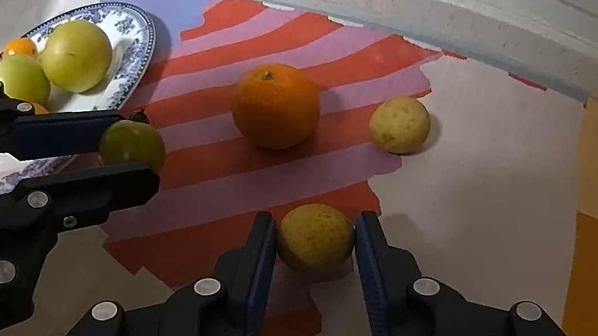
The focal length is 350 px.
Let's figure out how wide the small yellow fruit seen at 399,125 is. A rough figure will do.
1 inch
i wonder if the orange seen at 277,102 is wider than 0.9 inches
A. Yes
B. No
A
